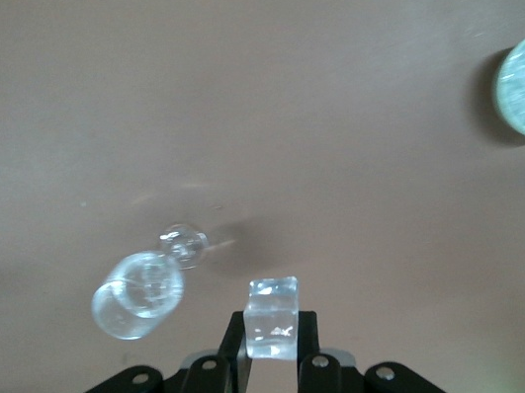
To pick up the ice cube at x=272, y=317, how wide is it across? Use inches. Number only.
0.8
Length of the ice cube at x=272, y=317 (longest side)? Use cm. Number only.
3.2
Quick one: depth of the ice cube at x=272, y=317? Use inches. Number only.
5.7
